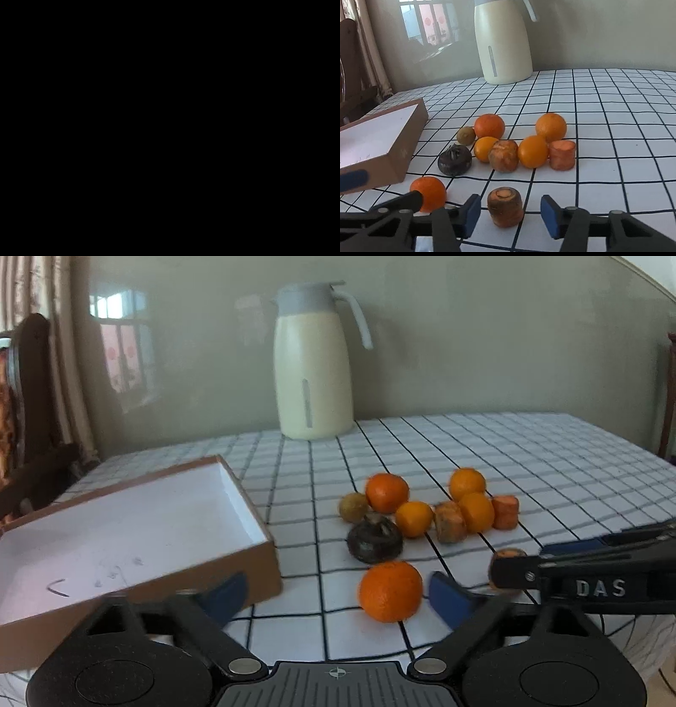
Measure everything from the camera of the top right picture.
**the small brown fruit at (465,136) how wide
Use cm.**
Best guess: 2.8 centimetres.

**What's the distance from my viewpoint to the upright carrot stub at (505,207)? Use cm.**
It's roughly 16.2 centimetres from the lens.

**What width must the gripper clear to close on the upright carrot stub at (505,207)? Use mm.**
I'd put it at 29 millimetres.

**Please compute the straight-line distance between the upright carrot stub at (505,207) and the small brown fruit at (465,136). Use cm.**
That's roughly 15.1 centimetres.

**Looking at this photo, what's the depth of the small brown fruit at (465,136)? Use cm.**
Its depth is about 28.5 centimetres.

